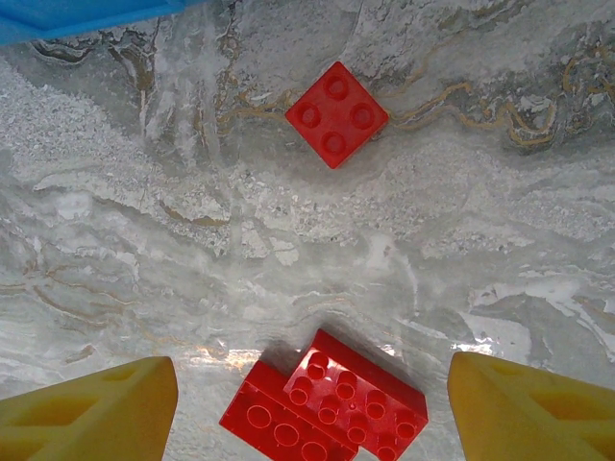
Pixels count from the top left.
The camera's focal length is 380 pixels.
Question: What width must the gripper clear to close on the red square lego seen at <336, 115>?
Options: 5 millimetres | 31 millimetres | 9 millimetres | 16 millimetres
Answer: 31 millimetres

